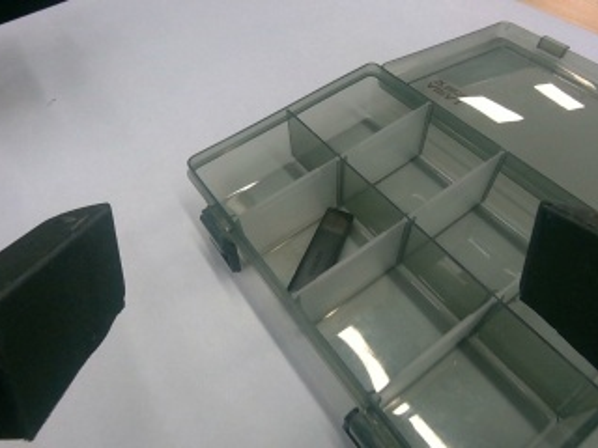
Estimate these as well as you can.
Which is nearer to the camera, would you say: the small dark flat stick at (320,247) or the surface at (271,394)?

the surface at (271,394)

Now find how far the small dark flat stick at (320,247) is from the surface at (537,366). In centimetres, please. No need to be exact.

11 centimetres

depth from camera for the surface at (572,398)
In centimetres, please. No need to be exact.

15 centimetres

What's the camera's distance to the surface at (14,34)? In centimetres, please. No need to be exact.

38 centimetres

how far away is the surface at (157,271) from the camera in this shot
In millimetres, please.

221 millimetres

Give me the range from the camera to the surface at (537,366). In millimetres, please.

159 millimetres

